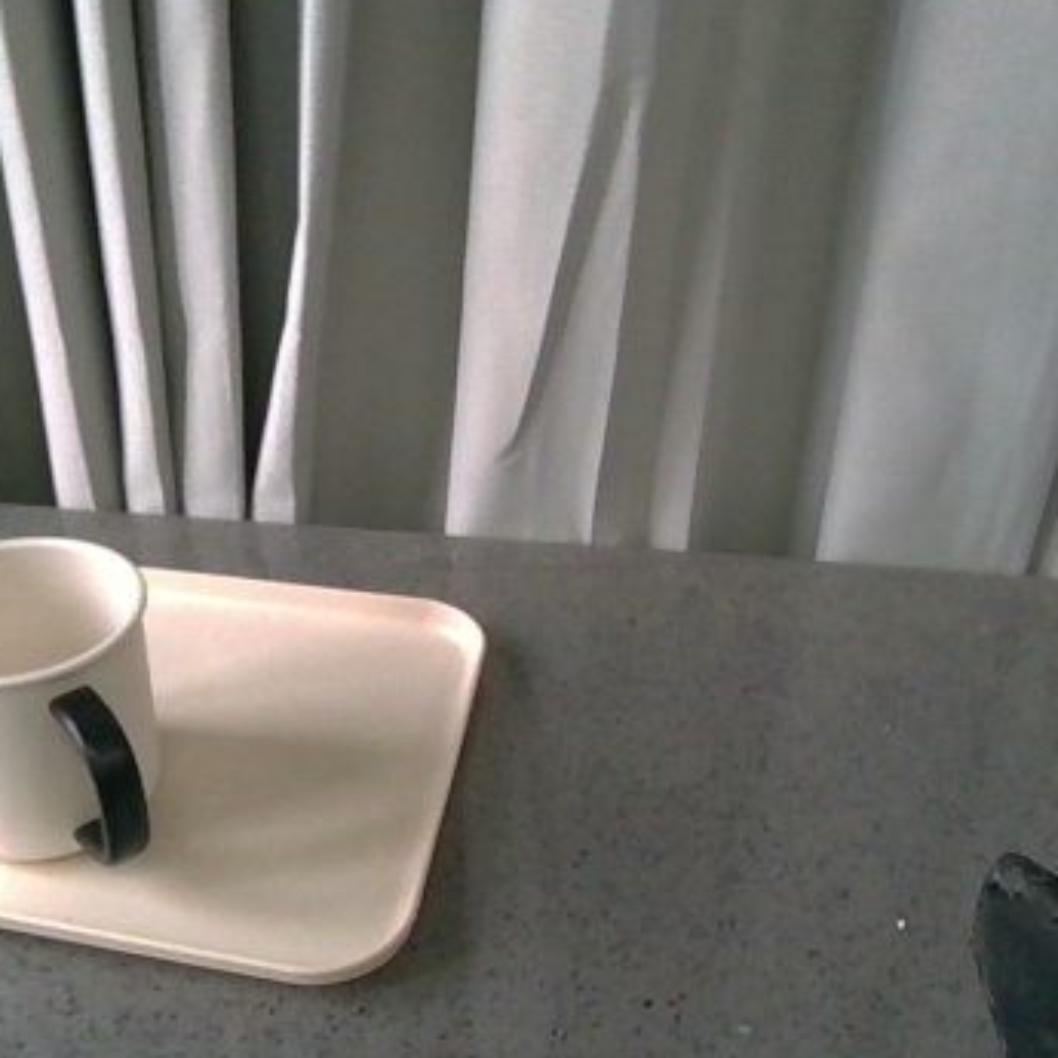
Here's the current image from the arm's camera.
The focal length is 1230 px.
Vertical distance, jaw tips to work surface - 239 mm
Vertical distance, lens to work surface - 312 mm
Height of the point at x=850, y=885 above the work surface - 0 mm
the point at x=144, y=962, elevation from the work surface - 0 mm
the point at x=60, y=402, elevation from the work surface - 67 mm
